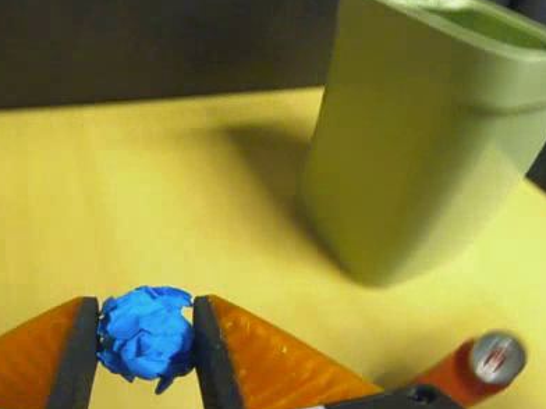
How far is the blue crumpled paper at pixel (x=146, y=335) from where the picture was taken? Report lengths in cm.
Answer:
about 12.7 centimetres
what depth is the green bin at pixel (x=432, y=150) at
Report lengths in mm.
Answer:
about 340 millimetres
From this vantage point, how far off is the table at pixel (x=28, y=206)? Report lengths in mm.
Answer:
about 411 millimetres
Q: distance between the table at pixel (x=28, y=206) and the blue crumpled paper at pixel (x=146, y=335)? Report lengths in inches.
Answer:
about 14.0 inches
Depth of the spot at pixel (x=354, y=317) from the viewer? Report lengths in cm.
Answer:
about 40.9 centimetres
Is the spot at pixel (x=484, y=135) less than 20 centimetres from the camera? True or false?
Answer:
false
